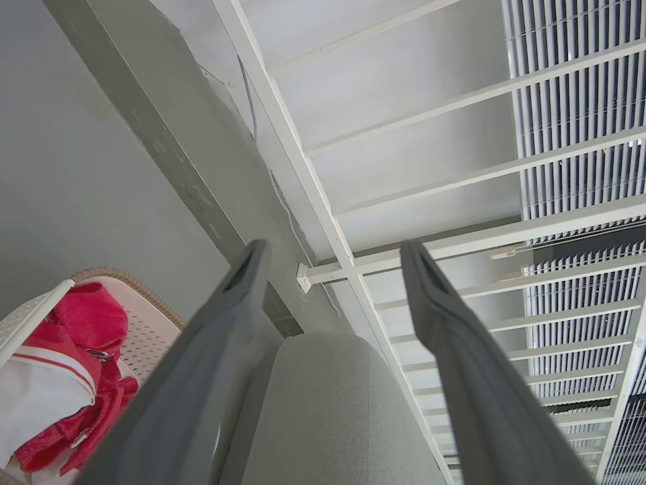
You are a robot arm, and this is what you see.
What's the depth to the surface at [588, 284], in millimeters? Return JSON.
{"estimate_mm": 993}
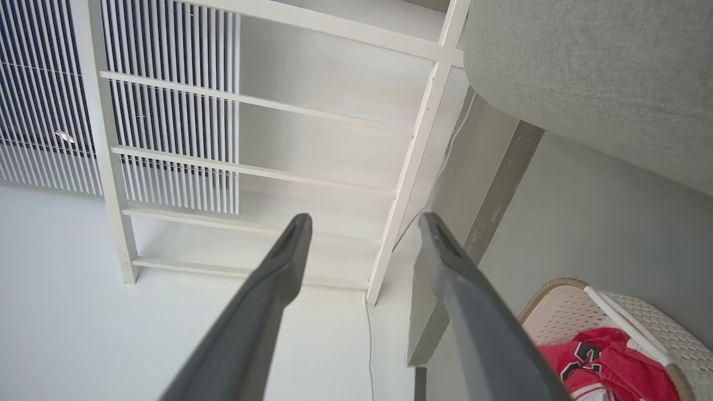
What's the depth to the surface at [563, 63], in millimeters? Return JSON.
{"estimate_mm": 201}
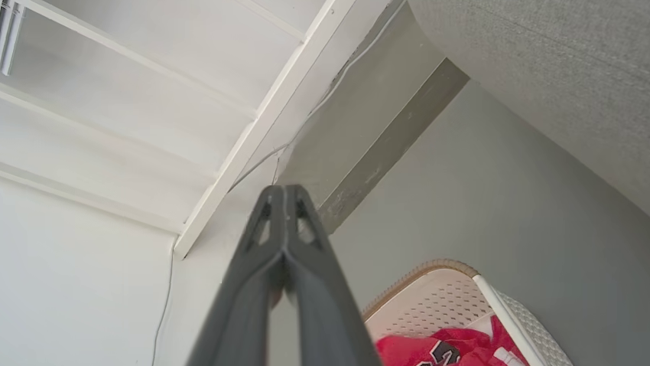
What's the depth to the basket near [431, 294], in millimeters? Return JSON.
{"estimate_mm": 486}
